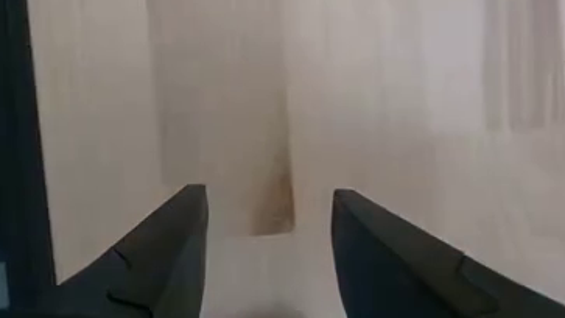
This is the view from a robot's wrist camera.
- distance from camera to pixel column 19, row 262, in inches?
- about 7.3 inches
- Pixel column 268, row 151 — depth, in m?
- about 0.180 metres
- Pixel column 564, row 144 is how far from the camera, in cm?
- about 18.1 centimetres
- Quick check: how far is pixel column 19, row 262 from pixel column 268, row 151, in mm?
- about 104 millimetres
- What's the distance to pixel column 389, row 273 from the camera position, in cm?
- about 8.1 centimetres
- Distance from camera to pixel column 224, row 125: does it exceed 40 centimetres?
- nope
